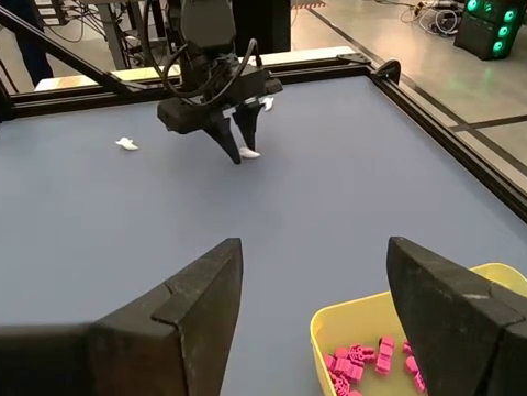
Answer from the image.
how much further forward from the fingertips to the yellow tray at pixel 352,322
14.0 centimeters
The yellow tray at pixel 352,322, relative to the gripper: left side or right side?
Right
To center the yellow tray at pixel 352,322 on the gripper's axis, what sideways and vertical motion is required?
Right 4.7 centimeters; down 14.3 centimeters
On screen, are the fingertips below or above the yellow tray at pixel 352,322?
Above
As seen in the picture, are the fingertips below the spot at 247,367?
No
